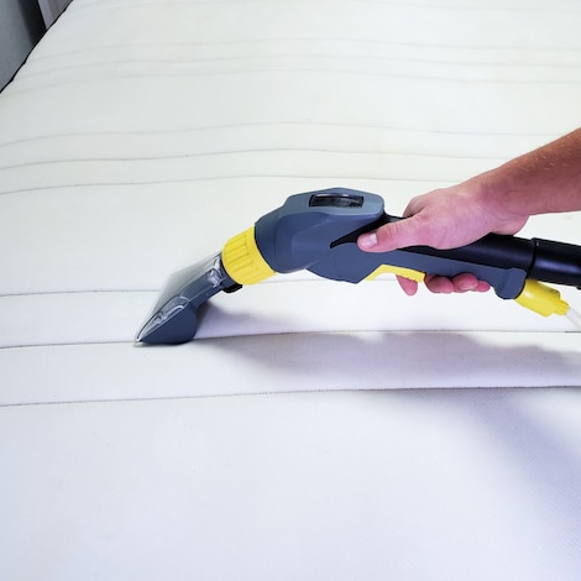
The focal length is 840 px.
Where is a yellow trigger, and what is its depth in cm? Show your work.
Pixel: (397, 272)
Endpoints: (365, 277), (423, 275)
Size in pixels = √((423 - 365)² + (277 - 275)²) = 58 px
Real size ≈ 6.4 cm
Depth = focal length · real size / size in pixels = 840 · 6.4 / 58 = 92.7 cm
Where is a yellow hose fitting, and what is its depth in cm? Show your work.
Pixel: (245, 260)
Endpoints: (234, 236), (256, 282)
Size in pixels = √((256 - 234)² + (282 - 236)²) = 51 px
Real size ≈ 5.5 cm
Depth = focal length · real size / size in pixels = 840 · 5.5 / 51 = 90.6 cm
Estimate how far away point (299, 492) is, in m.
0.785
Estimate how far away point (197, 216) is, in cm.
107.0
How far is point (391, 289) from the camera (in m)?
0.998
